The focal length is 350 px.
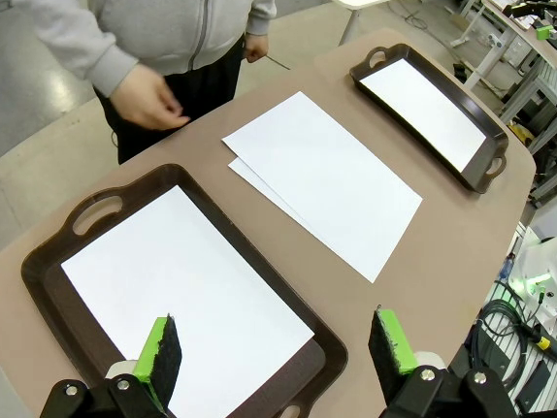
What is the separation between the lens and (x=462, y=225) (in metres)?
0.620

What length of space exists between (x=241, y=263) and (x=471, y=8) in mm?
4360

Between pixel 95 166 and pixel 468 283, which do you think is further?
pixel 95 166

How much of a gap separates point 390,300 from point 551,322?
0.644m

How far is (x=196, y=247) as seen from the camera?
47.7cm

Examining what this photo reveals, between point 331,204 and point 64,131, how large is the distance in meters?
1.528

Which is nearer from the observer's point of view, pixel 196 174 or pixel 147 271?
pixel 147 271

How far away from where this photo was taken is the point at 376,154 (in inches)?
25.36

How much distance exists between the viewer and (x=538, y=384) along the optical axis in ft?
2.077

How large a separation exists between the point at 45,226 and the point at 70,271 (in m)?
0.088

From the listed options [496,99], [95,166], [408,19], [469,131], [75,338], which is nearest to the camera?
[75,338]

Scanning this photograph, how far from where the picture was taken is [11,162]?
4.444 ft

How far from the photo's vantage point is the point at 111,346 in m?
0.389

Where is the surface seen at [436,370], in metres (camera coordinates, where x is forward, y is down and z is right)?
(0.091, 0.049, 0.048)

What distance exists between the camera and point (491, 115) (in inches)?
31.29

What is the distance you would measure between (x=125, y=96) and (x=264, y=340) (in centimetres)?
39.6

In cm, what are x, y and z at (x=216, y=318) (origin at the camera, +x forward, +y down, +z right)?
(44.0, 14.4, -8.0)

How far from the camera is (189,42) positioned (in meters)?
0.561

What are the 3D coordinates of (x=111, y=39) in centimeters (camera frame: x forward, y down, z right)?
(43.8, -25.5, -24.6)

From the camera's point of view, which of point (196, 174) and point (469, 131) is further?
point (469, 131)

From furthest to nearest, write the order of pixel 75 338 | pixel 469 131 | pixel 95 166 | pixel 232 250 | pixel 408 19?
pixel 408 19
pixel 95 166
pixel 469 131
pixel 232 250
pixel 75 338

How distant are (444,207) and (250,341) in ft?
1.458

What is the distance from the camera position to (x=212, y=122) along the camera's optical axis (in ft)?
1.938
